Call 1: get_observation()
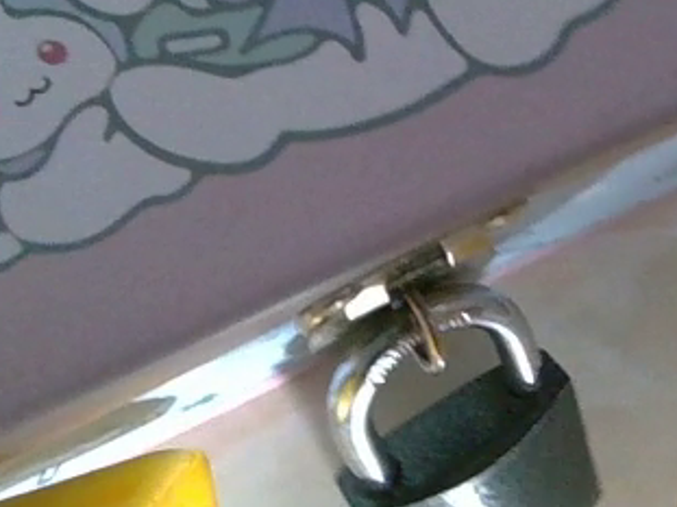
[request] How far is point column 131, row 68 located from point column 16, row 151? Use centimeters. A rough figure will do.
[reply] 1 cm
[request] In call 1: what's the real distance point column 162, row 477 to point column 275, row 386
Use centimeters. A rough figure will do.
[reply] 5 cm
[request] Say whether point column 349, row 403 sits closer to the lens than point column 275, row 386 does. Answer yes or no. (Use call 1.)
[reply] Yes
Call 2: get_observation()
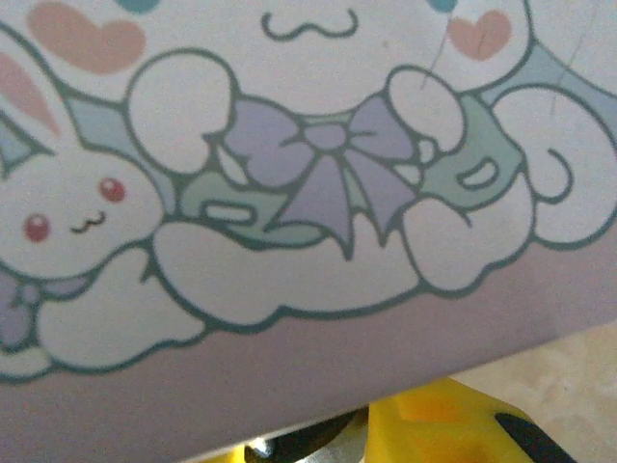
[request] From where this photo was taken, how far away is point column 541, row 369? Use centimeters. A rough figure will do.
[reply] 13 cm
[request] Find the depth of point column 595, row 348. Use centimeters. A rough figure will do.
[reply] 14 cm
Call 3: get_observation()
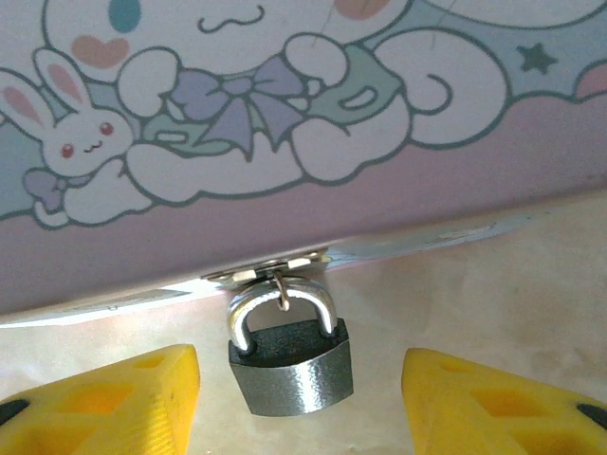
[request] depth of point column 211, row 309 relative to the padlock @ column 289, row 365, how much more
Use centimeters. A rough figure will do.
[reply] 3 cm
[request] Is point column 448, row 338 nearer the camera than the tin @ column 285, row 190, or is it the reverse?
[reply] The tin @ column 285, row 190
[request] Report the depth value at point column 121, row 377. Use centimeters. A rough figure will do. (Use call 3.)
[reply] 7 cm
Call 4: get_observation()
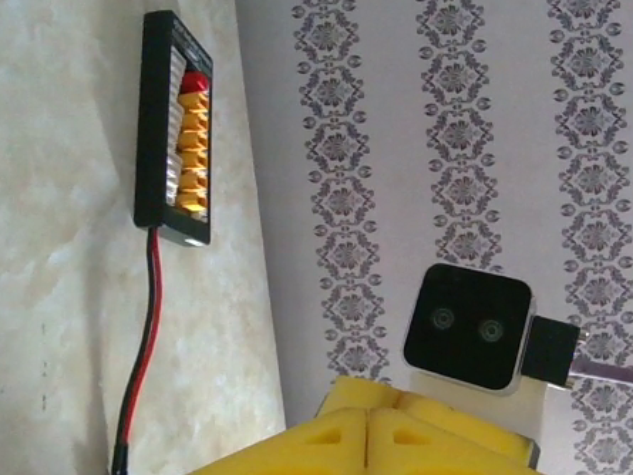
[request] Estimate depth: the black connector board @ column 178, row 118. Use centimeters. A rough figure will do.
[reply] 36 cm
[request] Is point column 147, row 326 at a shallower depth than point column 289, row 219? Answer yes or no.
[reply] Yes
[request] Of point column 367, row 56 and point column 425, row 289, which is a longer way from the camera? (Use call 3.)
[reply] Point column 425, row 289
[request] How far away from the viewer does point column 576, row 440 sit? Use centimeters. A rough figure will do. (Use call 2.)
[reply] 14 cm
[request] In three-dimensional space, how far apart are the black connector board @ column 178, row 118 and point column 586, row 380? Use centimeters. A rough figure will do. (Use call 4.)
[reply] 50 cm
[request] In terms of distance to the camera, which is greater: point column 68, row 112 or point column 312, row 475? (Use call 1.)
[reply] Point column 312, row 475
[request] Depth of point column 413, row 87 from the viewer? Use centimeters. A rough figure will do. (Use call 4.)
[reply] 59 cm
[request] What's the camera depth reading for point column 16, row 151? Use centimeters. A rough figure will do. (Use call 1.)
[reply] 6 cm
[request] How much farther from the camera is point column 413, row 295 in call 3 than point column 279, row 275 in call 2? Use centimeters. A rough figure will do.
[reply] 6 cm
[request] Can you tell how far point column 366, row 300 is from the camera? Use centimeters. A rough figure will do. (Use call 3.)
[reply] 12 cm
